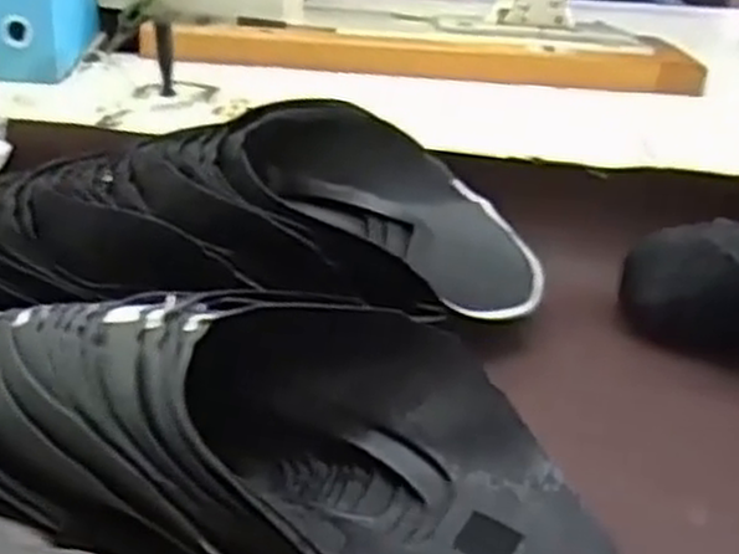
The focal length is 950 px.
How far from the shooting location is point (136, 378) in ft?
1.45

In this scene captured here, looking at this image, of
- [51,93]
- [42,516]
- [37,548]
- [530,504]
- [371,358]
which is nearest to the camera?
[37,548]

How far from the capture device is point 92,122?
30.12 inches

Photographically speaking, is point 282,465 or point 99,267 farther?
point 99,267

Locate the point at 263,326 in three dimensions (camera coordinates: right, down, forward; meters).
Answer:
(-0.060, 0.028, 0.543)

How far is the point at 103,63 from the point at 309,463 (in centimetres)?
52.7

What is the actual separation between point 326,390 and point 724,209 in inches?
14.31

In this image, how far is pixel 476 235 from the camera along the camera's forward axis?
71.6 centimetres

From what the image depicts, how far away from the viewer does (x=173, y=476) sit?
0.41 meters

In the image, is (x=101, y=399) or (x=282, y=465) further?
(x=282, y=465)

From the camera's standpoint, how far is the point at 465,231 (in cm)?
71.8

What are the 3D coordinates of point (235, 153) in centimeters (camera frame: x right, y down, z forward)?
(-8.7, -7.9, 61.6)

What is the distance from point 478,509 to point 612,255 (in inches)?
12.66

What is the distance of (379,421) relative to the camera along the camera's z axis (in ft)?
1.73

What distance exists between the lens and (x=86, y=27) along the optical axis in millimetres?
903

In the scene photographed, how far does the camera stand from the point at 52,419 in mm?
427

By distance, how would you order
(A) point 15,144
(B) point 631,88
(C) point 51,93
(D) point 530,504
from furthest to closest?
(B) point 631,88 > (C) point 51,93 > (A) point 15,144 > (D) point 530,504

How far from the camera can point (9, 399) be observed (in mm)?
437

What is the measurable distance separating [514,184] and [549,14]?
11.88 inches

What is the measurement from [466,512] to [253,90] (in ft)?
1.60

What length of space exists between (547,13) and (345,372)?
0.58m

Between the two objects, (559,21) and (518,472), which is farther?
(559,21)

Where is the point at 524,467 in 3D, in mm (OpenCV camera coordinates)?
(83, 102, 513)
